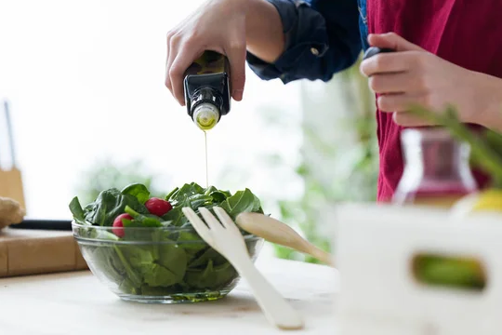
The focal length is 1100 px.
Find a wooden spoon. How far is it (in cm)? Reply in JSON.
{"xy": [280, 234], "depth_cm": 144.3}
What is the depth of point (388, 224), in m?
0.932
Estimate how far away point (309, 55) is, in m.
2.129
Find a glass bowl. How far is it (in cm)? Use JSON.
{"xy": [158, 263], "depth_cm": 138.5}
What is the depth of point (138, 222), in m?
1.404
